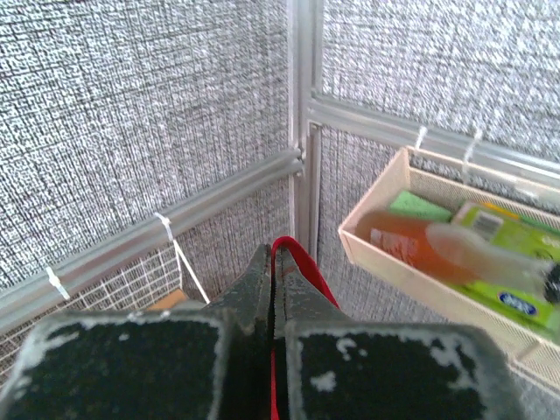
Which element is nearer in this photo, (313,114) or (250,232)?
(313,114)

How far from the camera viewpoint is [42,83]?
1.011 ft

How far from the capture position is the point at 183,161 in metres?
0.448

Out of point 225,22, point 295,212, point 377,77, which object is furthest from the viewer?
point 295,212

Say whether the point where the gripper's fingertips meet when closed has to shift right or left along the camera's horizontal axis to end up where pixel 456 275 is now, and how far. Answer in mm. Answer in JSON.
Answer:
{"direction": "right", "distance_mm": 181}

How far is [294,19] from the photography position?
0.463 m

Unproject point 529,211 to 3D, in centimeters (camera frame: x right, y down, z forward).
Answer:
(27.7, 0.0, 37.5)

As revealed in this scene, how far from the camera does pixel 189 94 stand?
416 mm

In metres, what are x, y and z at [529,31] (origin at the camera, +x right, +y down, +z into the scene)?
(0.238, -0.171, 0.323)

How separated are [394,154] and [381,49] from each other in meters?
0.142

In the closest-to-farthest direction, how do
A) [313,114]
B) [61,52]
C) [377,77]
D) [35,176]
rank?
[61,52] → [35,176] → [377,77] → [313,114]

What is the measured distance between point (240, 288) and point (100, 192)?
0.351m

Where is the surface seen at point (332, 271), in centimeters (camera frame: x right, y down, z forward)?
(11.5, 13.0, 74.0)

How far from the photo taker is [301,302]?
8.5 cm

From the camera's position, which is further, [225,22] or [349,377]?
[225,22]

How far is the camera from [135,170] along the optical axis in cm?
40.5

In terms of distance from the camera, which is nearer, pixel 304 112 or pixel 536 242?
pixel 536 242

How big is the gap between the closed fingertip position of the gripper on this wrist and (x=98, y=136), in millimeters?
298

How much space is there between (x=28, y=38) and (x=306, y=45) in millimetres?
335

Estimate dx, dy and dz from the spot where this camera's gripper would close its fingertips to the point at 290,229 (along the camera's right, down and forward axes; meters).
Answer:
(0.027, 0.019, 0.537)

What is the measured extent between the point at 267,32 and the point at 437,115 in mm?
248

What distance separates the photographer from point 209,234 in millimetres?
538

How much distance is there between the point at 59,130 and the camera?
1.090ft

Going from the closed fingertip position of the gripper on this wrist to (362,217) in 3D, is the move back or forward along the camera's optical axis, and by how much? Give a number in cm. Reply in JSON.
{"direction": "forward", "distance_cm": 25.6}

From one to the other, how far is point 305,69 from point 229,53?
13.0 cm

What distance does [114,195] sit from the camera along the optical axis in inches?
15.72

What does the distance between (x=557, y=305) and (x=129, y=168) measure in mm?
454
